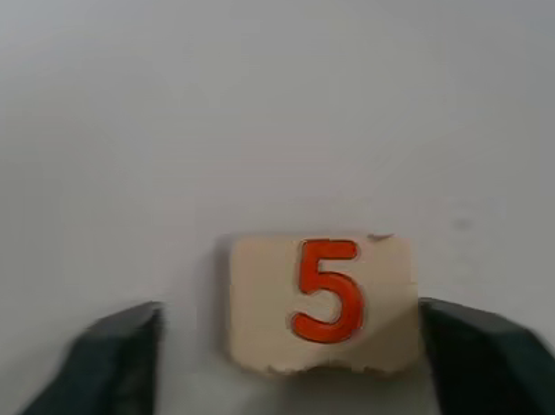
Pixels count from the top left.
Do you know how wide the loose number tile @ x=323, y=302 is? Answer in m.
0.025
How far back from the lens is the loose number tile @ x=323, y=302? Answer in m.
0.103
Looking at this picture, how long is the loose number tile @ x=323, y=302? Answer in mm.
36
